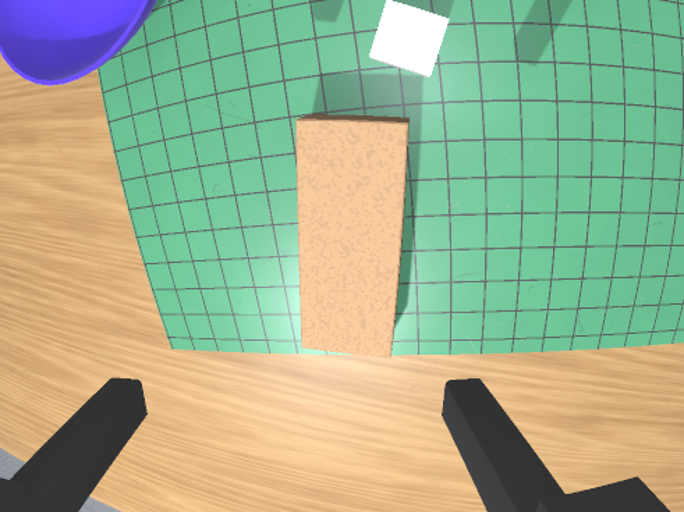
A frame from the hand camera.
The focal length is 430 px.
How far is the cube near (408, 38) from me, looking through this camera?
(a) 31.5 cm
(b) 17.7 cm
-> b
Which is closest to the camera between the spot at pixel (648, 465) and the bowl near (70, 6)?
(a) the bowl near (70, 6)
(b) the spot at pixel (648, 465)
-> a
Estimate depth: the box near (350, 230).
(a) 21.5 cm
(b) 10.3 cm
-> a
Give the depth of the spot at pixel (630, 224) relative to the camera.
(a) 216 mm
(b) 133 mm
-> a
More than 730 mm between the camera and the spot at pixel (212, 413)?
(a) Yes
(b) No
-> b
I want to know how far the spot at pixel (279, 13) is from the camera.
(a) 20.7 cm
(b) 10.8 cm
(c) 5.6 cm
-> a
